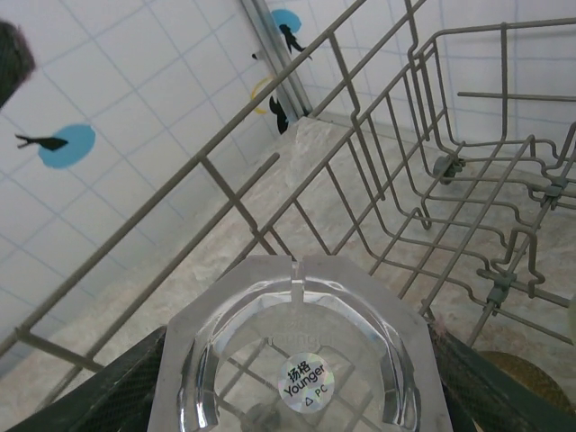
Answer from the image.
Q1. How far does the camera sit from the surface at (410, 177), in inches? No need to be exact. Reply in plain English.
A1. The surface at (410, 177) is at a depth of 14 in.

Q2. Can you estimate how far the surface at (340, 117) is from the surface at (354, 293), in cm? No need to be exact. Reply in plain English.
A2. The surface at (340, 117) lies at a distance from the surface at (354, 293) of about 58 cm.

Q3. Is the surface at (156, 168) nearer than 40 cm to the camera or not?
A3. Nope

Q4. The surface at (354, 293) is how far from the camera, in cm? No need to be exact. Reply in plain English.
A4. From the lens, the surface at (354, 293) is about 9 cm away.

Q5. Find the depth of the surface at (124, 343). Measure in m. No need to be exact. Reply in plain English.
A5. The surface at (124, 343) appears at a camera distance of 0.47 m.

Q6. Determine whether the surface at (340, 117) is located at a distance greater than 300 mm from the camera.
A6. Yep

